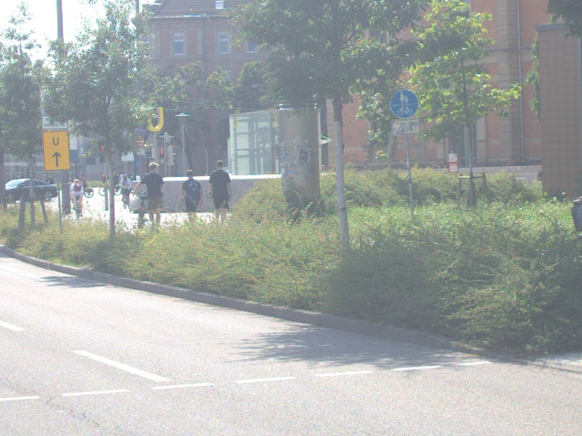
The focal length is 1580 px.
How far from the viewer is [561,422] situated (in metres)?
10.3

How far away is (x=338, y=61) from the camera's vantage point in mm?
18324

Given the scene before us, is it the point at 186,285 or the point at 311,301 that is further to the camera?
the point at 186,285

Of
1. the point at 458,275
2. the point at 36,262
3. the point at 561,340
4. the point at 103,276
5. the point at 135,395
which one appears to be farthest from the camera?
the point at 36,262

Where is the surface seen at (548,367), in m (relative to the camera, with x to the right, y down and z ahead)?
(2.15, 1.25, 13.14)

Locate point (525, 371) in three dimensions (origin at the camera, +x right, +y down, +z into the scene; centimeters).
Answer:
(194, 126, 1299)

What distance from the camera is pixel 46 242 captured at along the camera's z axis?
35741mm

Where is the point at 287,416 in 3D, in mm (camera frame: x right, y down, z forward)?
(-21, 1345, 10739)

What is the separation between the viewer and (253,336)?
53.6 feet

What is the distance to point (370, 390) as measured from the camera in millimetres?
11900

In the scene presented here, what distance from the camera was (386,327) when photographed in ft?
52.1

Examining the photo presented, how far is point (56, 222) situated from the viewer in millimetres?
37830

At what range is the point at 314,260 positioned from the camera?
64.7 ft

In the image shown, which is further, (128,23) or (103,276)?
(128,23)

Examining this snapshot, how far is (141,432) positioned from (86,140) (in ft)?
84.4

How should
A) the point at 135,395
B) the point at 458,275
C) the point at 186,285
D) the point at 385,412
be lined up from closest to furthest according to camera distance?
the point at 385,412
the point at 135,395
the point at 458,275
the point at 186,285

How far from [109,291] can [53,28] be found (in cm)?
1308

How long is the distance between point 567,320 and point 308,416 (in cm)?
388

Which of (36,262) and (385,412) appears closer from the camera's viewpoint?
(385,412)

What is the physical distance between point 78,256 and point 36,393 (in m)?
19.4

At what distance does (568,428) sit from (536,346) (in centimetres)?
369

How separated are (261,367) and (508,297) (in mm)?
2287

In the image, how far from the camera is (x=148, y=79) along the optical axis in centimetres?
2887
